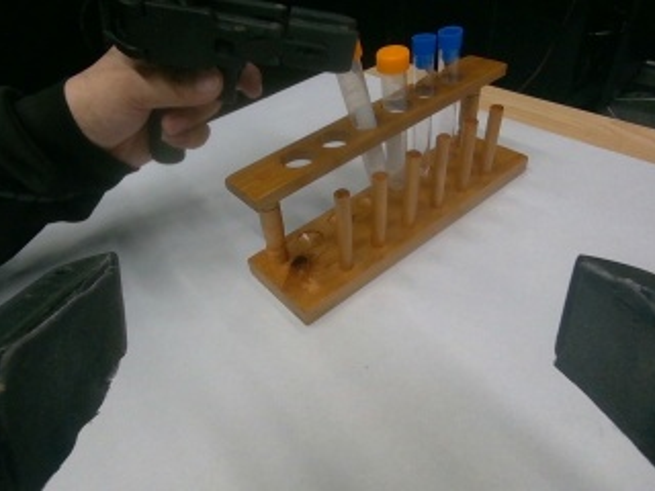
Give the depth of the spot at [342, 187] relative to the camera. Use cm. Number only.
40.0
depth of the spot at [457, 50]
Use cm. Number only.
32.2
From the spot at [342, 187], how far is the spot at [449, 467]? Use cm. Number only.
24.7
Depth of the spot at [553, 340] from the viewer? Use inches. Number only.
10.4
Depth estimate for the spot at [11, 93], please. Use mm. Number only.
273
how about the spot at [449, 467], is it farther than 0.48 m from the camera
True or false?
False.
